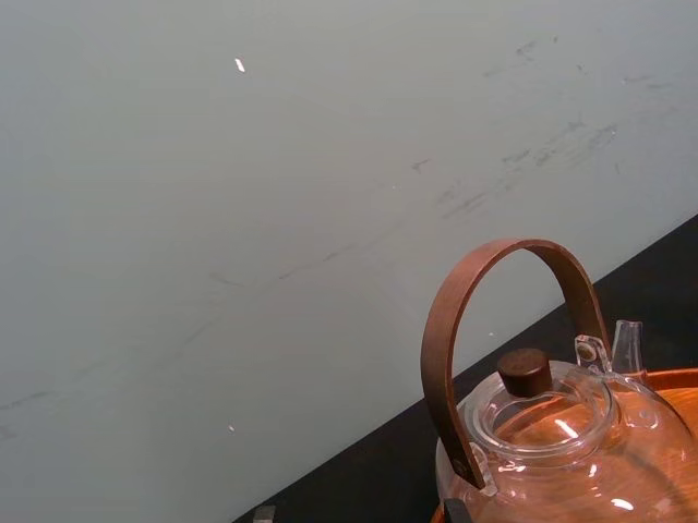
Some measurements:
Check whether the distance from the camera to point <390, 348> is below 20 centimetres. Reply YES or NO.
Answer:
NO
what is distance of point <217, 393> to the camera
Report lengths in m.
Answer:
That's 0.391 metres.
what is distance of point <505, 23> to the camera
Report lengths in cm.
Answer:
Point <505, 23> sits about 42.5 centimetres away.
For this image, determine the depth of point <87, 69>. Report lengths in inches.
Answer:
Roughly 13.1 inches from the viewpoint.
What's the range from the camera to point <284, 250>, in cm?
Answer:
Approximately 39.0 centimetres.
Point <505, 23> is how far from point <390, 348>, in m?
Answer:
0.342 metres
